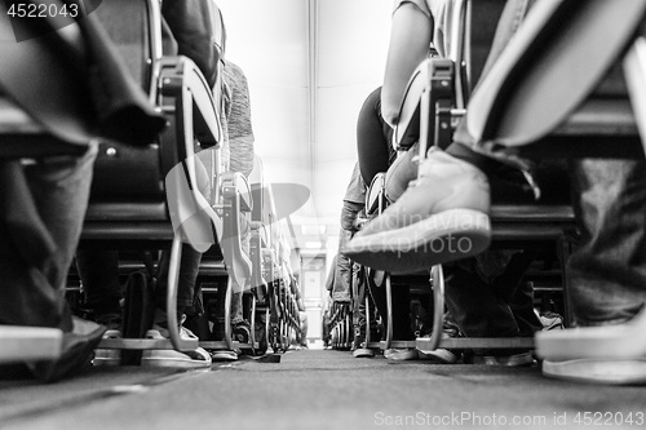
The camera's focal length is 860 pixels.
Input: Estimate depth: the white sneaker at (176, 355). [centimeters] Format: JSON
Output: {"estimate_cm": 230.4}
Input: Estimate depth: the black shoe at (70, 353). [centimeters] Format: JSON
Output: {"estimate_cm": 167.1}
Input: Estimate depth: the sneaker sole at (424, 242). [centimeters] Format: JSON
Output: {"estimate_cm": 161.4}
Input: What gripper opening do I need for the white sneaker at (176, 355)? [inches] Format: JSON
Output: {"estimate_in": 4.3}
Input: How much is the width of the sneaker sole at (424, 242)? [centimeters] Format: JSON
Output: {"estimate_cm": 9.1}
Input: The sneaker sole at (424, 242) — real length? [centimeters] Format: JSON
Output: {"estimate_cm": 27.6}
